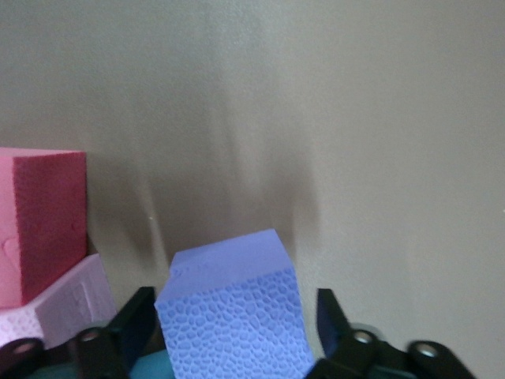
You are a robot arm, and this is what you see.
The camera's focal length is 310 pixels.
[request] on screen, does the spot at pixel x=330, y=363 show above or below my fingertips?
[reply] The spot at pixel x=330, y=363 appears below the fingertips in the camera image.
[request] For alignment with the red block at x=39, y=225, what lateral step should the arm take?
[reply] About 0.080 m to the left.
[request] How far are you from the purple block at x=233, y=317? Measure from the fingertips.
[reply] roughly 0.044 m
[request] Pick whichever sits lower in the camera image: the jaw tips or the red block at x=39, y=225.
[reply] In the camera image, the jaw tips appear lower than the red block at x=39, y=225.
